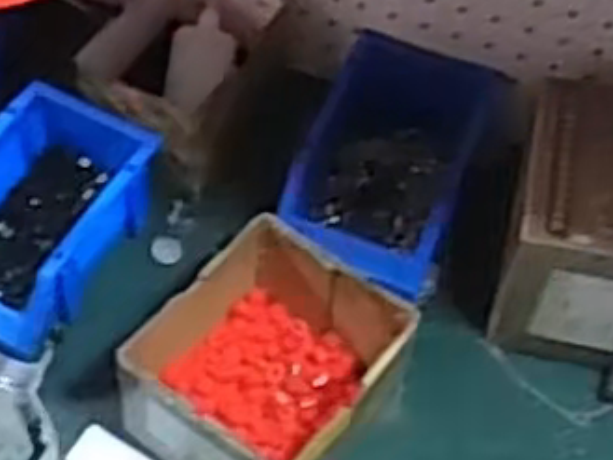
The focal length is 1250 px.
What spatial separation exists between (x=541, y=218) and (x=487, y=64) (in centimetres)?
17.8

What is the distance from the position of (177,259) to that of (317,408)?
170 millimetres

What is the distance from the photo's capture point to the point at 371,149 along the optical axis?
994 millimetres

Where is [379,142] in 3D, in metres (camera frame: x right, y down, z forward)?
(0.056, -0.068, 0.994)

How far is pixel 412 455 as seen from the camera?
2.785 ft

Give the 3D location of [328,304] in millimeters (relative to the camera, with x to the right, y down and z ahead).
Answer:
(15, 50, 836)

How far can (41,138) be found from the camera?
3.120ft

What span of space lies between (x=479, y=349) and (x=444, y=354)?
1.05 inches

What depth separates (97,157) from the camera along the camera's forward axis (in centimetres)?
93.9

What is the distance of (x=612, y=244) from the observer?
0.801 metres

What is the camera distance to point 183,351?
846 millimetres

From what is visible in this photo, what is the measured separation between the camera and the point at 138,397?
80.1 centimetres

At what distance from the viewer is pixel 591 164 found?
834 millimetres

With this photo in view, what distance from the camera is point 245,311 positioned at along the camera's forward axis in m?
0.884

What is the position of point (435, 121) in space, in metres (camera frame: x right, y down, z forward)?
(0.098, -0.082, 0.984)
